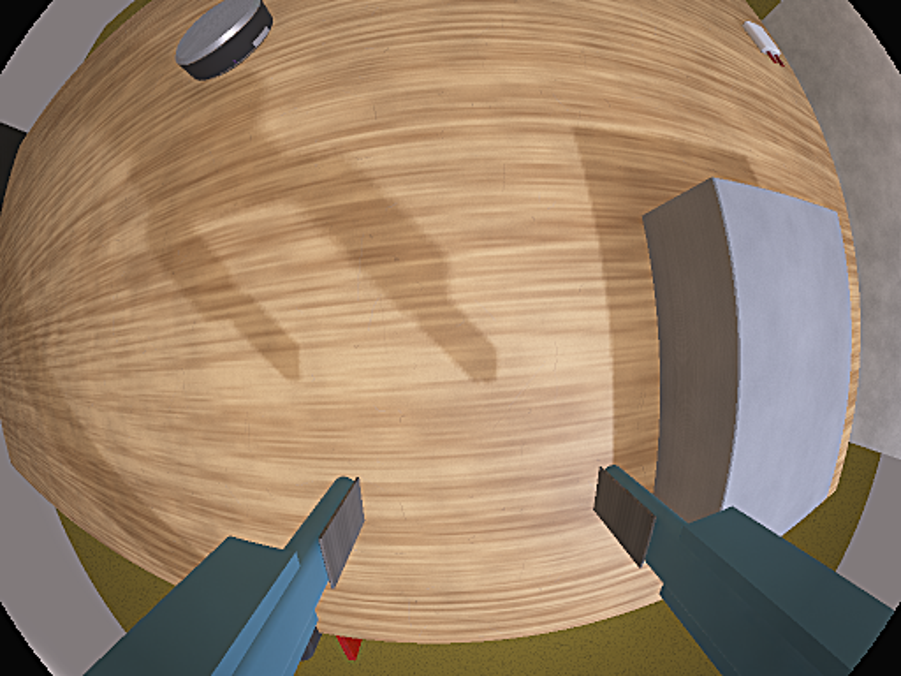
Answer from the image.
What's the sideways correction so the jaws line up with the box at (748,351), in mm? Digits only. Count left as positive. -113
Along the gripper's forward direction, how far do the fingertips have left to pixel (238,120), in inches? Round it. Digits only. 2
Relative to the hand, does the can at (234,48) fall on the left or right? left
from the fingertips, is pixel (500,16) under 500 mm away Yes.
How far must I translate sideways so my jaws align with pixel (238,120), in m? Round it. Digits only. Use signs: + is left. 0.16
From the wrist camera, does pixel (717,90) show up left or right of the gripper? right
